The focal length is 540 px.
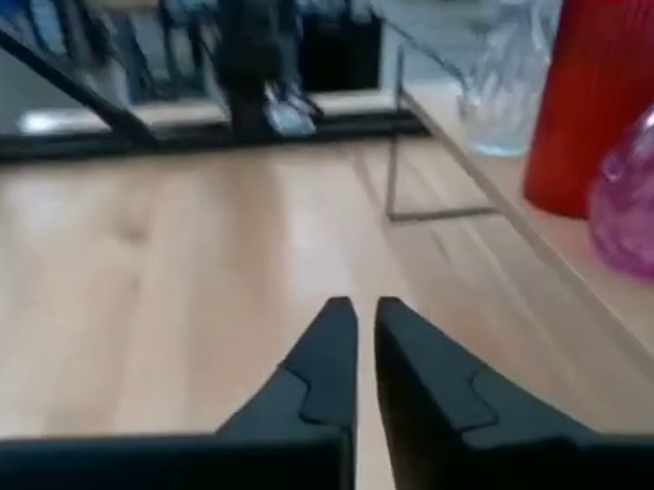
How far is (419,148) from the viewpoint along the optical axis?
27.28 inches

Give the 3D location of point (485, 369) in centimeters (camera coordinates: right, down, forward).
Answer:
(2.2, 1.7, 7.4)

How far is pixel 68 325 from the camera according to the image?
42.3 cm

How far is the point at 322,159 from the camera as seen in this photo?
26.19 inches

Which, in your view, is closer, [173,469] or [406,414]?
[173,469]

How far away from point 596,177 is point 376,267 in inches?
9.58

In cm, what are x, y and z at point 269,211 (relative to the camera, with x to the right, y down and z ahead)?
(-6.2, -3.6, 56.5)

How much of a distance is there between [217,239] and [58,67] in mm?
270

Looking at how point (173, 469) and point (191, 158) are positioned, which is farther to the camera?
point (191, 158)

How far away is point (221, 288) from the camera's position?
0.46 m

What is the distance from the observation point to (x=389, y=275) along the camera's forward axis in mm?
481

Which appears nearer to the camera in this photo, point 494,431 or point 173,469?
point 173,469

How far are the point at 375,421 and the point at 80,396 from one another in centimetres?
20.2

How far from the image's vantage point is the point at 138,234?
528 mm

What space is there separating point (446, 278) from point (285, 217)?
177 mm

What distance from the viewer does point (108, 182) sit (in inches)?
24.18

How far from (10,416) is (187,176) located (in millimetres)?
344

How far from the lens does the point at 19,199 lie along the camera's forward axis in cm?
58.4

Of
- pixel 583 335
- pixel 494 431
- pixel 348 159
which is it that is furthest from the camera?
pixel 348 159

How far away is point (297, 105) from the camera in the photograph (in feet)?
2.38

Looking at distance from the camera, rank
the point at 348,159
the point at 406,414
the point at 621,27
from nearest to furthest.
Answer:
1. the point at 406,414
2. the point at 621,27
3. the point at 348,159

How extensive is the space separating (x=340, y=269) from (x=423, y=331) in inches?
15.73

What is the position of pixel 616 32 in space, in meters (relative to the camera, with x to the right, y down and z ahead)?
(0.129, -0.095, 0.240)
